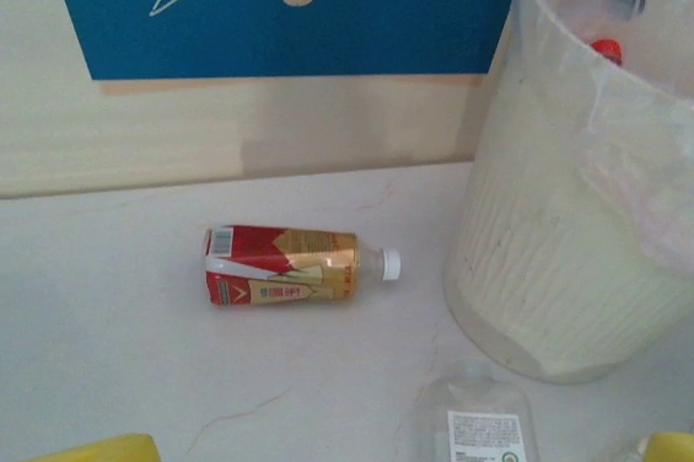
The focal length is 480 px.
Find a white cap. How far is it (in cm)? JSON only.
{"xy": [391, 259], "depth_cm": 47.4}
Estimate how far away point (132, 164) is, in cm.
52.0
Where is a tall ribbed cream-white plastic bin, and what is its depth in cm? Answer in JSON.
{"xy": [602, 230], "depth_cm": 30.8}
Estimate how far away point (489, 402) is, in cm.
39.3
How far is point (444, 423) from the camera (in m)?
0.377
